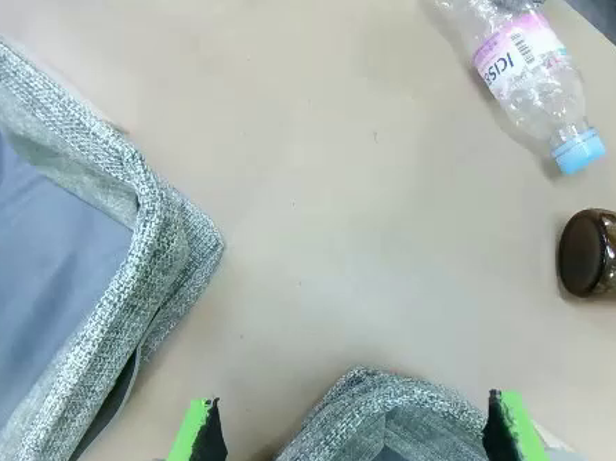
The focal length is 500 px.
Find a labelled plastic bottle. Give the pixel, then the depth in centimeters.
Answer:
(517, 54), 25.9 centimeters

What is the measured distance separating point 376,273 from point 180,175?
4.84 inches

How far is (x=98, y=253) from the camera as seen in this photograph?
25.3 cm

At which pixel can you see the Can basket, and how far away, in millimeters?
[366,409], 171 millimeters

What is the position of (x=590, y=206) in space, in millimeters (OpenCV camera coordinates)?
(185, -18, 291)

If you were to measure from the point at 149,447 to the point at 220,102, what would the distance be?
0.654 feet

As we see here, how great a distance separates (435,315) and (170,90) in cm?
20.4

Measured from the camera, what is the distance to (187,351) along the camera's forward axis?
25.4 centimetres

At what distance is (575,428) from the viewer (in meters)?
0.257

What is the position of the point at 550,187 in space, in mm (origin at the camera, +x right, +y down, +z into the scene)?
(154, -30, 291)

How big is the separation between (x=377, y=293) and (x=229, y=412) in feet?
0.337

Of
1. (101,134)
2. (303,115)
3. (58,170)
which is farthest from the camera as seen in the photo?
(303,115)

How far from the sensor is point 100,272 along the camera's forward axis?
25.1 cm

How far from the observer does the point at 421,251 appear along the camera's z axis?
275mm

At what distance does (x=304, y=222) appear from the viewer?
0.274 meters

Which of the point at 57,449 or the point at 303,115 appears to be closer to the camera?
the point at 57,449

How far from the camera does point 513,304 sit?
0.272m

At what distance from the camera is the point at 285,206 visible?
0.904 ft

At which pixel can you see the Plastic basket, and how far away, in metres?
(159, 235), 0.159 metres

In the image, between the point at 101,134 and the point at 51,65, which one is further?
the point at 51,65
